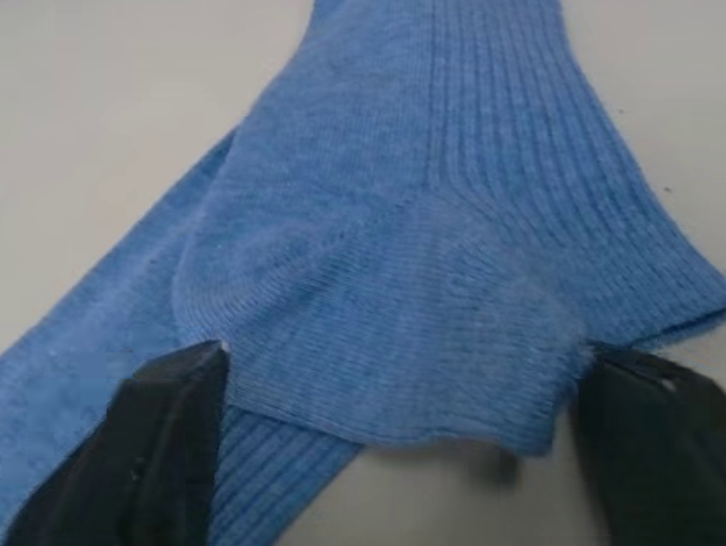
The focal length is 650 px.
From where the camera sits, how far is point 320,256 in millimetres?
112

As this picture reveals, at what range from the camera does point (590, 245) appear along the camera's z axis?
10.7cm

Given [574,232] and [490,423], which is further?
[574,232]

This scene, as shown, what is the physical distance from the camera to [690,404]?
72mm

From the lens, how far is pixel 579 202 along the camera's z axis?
0.112 m

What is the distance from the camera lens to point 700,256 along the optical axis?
0.335ft

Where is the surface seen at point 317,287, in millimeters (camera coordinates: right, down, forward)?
(-8, 2, 109)

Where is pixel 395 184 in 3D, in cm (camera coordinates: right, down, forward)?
(0.6, -1.6, 12.1)

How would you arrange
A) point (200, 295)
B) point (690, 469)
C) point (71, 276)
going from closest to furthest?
point (690, 469)
point (200, 295)
point (71, 276)

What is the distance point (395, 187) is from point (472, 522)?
5.9cm

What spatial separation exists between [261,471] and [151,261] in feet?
0.179

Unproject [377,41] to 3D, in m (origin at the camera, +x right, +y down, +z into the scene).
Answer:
(0.003, -0.053, 0.152)

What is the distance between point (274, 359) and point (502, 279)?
0.037 meters

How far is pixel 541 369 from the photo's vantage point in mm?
86

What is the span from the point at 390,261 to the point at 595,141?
0.045m

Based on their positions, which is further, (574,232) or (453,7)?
(453,7)

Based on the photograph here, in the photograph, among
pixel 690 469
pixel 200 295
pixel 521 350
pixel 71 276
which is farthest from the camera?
pixel 71 276

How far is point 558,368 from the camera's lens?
0.282 feet

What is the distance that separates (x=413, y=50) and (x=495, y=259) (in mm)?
66

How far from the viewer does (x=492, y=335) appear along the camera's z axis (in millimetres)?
92

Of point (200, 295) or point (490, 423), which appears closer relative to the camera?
point (490, 423)

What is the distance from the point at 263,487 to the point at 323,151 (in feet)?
0.220

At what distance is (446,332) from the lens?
3.77 inches
